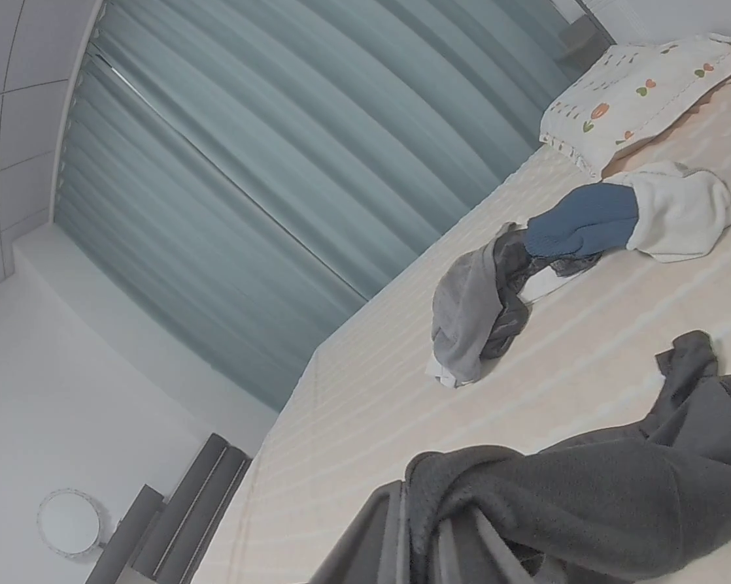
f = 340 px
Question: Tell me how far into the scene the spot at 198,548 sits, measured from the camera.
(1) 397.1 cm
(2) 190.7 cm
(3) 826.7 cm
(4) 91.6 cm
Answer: 2

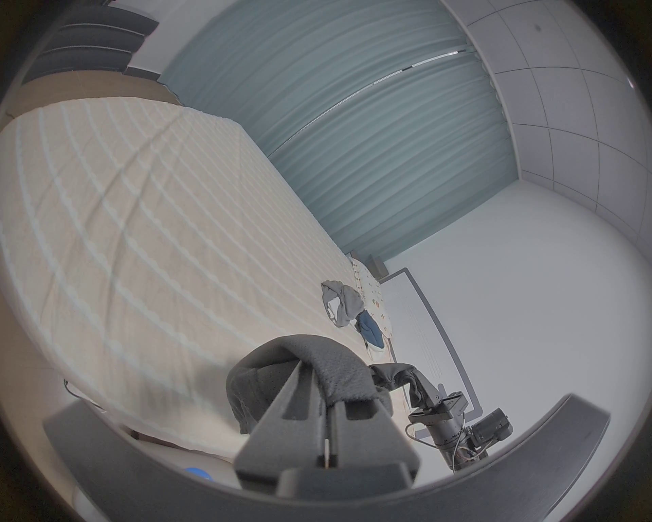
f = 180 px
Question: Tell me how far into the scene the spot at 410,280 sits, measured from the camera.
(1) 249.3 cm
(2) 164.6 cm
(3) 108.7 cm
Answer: 2

